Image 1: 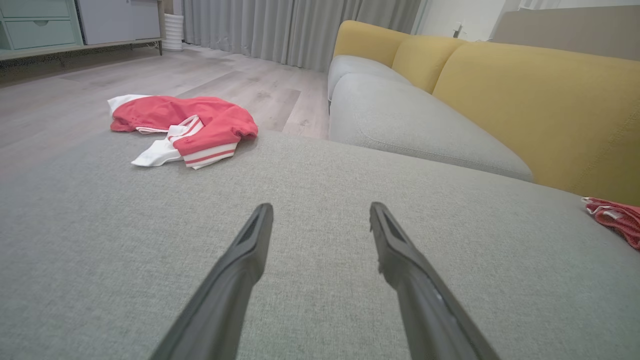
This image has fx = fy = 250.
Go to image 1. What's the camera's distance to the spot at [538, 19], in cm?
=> approximately 120.6 cm
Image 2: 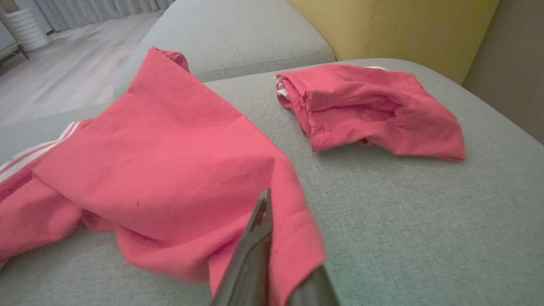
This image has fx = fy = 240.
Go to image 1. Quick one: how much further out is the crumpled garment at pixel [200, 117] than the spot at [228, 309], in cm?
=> approximately 30.1 cm
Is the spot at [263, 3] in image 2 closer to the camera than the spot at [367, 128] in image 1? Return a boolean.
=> false
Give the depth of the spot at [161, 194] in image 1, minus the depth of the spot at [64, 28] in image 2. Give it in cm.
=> -291.6 cm
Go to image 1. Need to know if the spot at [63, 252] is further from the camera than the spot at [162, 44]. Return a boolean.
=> false
